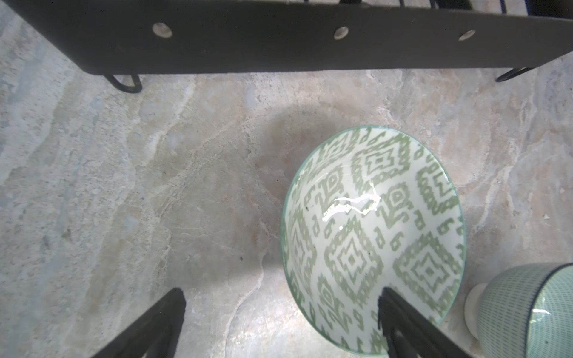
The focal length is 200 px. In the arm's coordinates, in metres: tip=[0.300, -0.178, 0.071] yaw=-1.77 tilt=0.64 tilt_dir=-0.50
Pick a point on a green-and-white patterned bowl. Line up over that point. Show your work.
Green-and-white patterned bowl: pixel (373, 229)
Where the gripper would land: (266, 264)
Error right in the image ≈ 0.083 m
Error up in the image ≈ 0.023 m
Image right, in the arm's axes = (cos(yaw), sin(yaw)) = (cos(-1.77), sin(-1.77)) = (-0.198, -0.980)
Image up, in the arm's axes = (-sin(yaw), cos(yaw)) = (0.980, -0.198)
Move = error right · image right + error up · image up = 0.083 · (-0.198, -0.980) + 0.023 · (0.980, -0.198) = (0.006, -0.086) m
Goal = tip + move = (0.300, -0.178) + (0.006, -0.086) = (0.306, -0.264) m
Distance to move = √(0.006² + (-0.086)²) = 0.086 m
Already lined up (within 0.02 m)? 0.086 ≥ 0.02, so no
